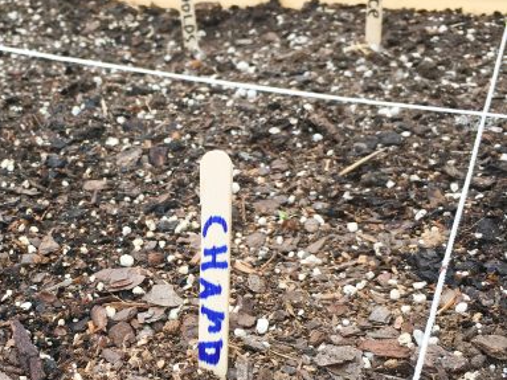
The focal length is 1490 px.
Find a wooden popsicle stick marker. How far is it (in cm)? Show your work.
Position in the image: (215, 261)
Edge pixels: (212, 372), (215, 150)
Span in the image = √((215 − 212)² + (372 − 150)²) = 222 px
Real span ≈ 8.2 cm
Distance = focal length × real span ÷ span in the image = 1490 × 8.2 ÷ 222 = 55.0 cm
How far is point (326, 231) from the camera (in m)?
0.63
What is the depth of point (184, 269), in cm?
61.8
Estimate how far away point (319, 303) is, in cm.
60.0
